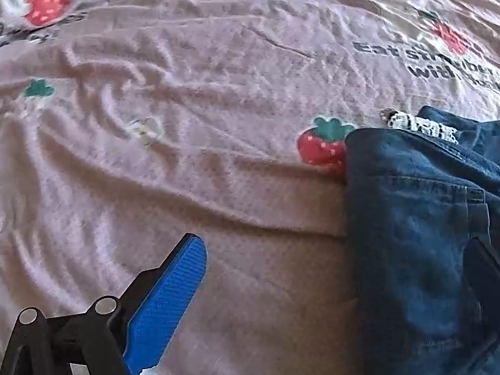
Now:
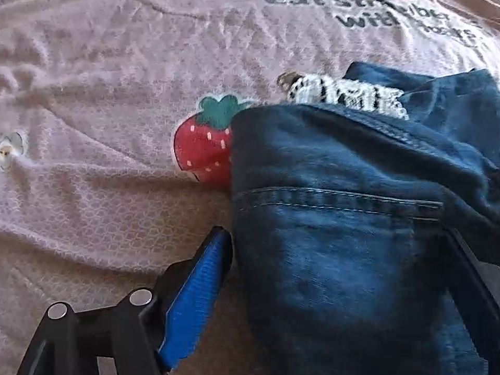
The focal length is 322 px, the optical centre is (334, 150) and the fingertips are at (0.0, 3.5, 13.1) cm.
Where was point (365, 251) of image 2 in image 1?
[435, 214]
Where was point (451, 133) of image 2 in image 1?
[486, 158]
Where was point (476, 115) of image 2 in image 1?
out of view
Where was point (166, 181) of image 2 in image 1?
[297, 170]
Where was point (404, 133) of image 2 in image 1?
[458, 152]
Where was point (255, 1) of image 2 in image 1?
[347, 47]
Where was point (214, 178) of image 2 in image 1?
[329, 172]
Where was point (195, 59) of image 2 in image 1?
[307, 87]
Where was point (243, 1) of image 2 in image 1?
[338, 45]
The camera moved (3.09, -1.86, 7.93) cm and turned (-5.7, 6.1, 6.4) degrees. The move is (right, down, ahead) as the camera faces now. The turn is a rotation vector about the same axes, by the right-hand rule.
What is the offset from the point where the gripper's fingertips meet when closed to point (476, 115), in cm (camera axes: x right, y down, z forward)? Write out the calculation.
In image 1: out of view, so can't triangulate
Estimated depth ~ 19.3 cm
Right of the camera ~ 9.2 cm
Down from the camera ~ -2.2 cm
Offset = (right, down, depth) - fingertips = (9.2, -2.2, 19.3) - (0.0, 3.5, 13.1) = (9.2, -5.7, 6.2) cm
Would the fingertips close on that exact spot? no
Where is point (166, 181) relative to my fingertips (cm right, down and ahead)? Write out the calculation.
In image 1: (297, 170)
Lens distortion: too large to triangulate
Estimated depth ~ 13.7 cm
Right of the camera ~ -7.9 cm
Down from the camera ~ 1.5 cm
Offset = (right, down, depth) - fingertips = (-7.9, 1.5, 13.7) - (0.0, 3.5, 13.1) = (-7.9, -2.0, 0.6) cm
Would the fingertips close on that exact spot? no
